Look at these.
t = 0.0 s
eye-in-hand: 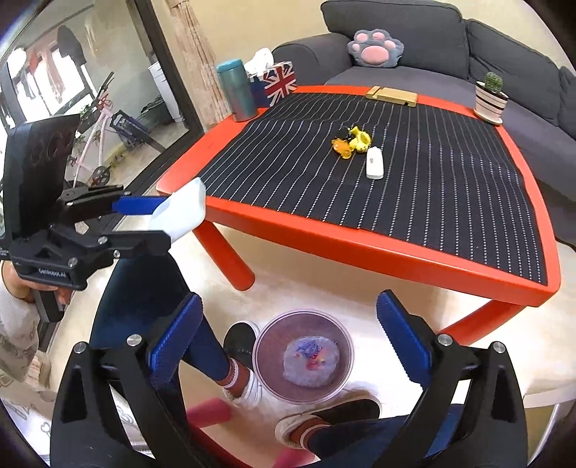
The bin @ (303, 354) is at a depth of 0.547 m.
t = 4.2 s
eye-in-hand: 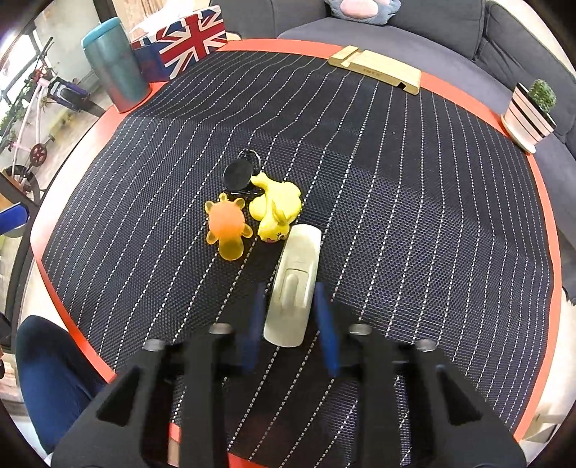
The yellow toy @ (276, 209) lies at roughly 0.125 m from the camera.
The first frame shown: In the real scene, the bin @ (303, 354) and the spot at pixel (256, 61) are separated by 0.824 m, point to point.
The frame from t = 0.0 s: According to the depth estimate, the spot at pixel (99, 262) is 0.100 m from the camera.
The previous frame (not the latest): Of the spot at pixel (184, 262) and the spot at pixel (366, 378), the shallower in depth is the spot at pixel (366, 378).
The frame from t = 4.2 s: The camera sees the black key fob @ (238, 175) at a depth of 0.146 m.
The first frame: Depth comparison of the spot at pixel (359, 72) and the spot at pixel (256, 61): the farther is the spot at pixel (359, 72).
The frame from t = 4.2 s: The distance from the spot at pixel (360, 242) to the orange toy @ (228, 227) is 0.083 m.
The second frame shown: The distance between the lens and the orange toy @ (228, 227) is 0.131 m.
